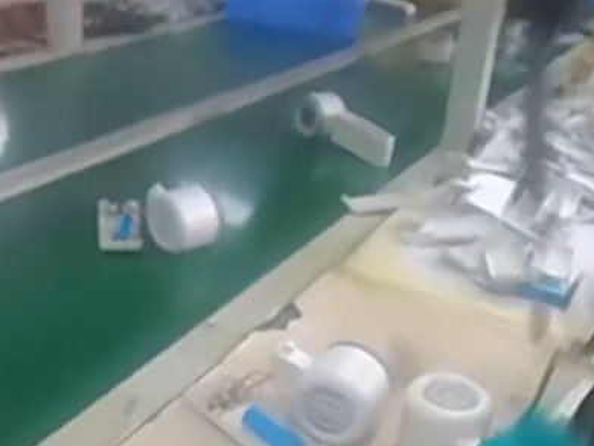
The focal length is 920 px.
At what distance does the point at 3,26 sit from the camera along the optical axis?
1.424 metres

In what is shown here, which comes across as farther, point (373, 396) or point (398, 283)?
point (398, 283)

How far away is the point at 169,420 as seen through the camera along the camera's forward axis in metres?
0.609

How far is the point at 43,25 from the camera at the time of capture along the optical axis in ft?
4.748

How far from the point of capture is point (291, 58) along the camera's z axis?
1.725 metres

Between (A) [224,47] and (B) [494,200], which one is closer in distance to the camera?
(B) [494,200]

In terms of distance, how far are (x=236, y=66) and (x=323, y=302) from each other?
3.444 ft

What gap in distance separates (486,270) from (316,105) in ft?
1.343

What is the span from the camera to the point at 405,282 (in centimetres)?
83.3

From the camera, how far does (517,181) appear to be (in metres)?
1.013

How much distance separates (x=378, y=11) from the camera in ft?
7.176

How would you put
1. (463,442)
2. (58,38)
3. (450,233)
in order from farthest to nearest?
1. (58,38)
2. (450,233)
3. (463,442)

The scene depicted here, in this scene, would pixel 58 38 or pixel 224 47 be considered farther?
pixel 224 47

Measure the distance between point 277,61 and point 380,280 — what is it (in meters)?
0.984

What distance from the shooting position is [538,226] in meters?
0.954

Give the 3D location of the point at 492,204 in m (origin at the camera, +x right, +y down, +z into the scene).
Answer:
(0.205, -0.019, 0.965)

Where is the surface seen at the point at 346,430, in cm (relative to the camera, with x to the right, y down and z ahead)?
(3.2, 13.4, 58.8)

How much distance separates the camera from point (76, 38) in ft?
4.717

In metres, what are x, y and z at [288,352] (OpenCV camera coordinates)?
(-0.006, 0.088, 0.620)

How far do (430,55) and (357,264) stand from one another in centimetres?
125.4

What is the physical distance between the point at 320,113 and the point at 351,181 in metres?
0.100

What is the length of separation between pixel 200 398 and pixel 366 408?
0.124 metres

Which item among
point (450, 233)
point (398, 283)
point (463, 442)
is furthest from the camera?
point (450, 233)
